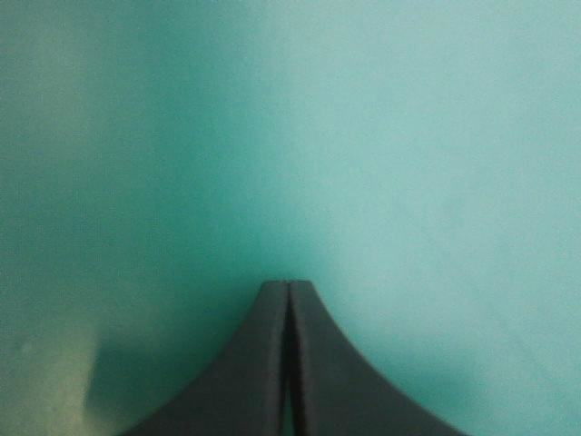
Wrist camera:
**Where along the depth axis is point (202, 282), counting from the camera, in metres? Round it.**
0.12 m

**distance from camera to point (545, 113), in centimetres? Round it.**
13 cm

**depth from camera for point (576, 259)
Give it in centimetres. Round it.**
12 cm

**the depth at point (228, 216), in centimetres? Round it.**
12 cm

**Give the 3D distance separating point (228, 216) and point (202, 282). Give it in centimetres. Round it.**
2 cm

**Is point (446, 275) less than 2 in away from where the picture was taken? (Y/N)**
N

